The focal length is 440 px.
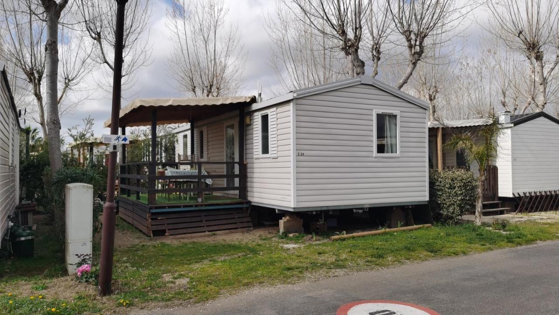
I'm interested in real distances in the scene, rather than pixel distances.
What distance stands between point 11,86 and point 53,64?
454 inches

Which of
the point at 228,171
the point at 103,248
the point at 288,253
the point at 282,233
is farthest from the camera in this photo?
the point at 228,171

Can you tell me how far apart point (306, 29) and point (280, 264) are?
15115 mm

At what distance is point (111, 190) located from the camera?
5.27 meters

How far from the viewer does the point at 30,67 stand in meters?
17.0

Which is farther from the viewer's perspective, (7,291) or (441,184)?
(441,184)

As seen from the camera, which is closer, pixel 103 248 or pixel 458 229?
pixel 103 248

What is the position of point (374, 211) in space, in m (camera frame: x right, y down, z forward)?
(2.52, 1.43, 11.64)

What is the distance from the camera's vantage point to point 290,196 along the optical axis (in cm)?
935

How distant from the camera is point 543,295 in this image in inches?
205

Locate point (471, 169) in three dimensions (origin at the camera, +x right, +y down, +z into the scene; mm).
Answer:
(6695, 433, 15250)

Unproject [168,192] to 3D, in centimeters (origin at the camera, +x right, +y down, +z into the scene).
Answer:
(-258, 82, 1020)

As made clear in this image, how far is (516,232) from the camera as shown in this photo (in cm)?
956

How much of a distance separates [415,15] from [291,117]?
7.53 meters

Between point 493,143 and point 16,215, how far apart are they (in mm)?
13203

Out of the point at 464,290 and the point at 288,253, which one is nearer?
the point at 464,290

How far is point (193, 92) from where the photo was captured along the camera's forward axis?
21859 millimetres

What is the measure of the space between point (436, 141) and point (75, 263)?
45.3 feet

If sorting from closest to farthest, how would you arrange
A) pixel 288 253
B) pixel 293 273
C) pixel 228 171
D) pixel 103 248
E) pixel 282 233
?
pixel 103 248, pixel 293 273, pixel 288 253, pixel 282 233, pixel 228 171

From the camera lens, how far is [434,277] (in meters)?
6.20

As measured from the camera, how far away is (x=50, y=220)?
954 centimetres

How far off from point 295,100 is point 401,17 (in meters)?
7.18

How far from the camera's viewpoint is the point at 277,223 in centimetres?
1137
